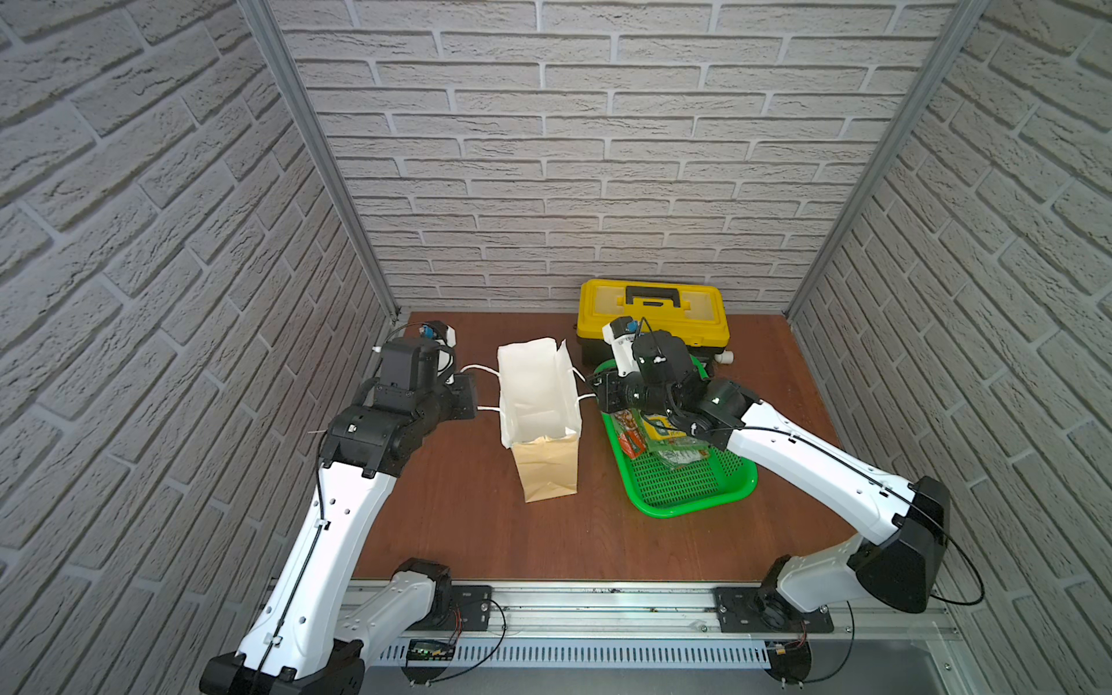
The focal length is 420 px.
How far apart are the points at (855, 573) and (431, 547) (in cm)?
70.6
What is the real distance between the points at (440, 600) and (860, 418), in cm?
96.4
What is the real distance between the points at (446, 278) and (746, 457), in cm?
93.8
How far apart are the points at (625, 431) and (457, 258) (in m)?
0.64
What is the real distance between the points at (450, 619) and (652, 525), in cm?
41.1
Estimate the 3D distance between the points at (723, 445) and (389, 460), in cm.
39.4
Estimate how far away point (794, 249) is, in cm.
110.4
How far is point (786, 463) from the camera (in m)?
0.47
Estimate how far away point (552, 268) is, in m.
1.16
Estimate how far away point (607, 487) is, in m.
0.90
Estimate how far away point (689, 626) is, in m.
0.74
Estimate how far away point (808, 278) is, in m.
1.15
